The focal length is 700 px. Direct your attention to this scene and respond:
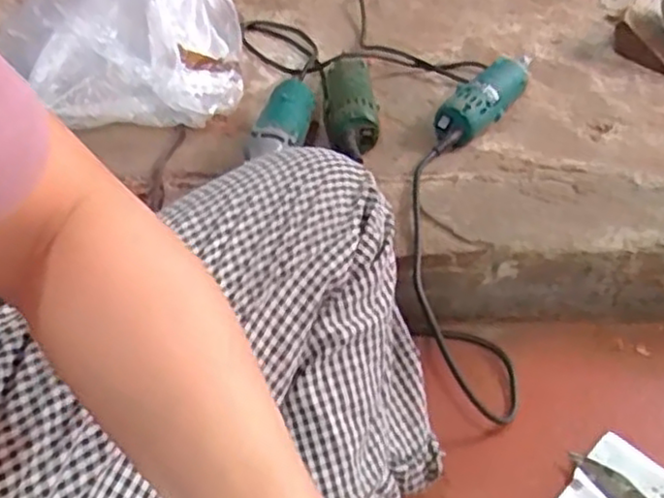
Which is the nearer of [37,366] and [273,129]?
[37,366]

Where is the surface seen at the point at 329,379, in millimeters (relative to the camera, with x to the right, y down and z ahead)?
(-2, 91, 487)

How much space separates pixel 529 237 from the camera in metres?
0.638

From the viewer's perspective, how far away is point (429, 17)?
3.536 ft

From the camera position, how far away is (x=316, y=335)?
48.8 cm

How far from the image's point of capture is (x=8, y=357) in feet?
1.282

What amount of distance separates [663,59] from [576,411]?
589mm

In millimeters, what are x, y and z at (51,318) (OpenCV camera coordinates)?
(-117, 29, 292)

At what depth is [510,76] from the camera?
836 millimetres

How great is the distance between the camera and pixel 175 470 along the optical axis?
254mm

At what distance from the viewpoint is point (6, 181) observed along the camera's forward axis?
27.1 cm

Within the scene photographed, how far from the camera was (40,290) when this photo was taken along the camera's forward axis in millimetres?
299

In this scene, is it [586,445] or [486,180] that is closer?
[586,445]

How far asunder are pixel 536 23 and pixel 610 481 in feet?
2.340

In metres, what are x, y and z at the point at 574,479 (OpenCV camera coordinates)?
(0.200, 0.190, 0.576)

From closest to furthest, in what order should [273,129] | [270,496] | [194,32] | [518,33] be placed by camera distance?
[270,496] < [273,129] < [194,32] < [518,33]

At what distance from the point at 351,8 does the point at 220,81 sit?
1.200 ft

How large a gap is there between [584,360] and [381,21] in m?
0.610

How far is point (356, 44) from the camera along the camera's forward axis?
959mm

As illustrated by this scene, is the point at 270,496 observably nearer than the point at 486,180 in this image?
Yes

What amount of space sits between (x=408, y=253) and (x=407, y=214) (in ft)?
0.153

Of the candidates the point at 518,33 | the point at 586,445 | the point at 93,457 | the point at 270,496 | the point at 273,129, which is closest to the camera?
the point at 270,496

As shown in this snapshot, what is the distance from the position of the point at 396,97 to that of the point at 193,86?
269 millimetres
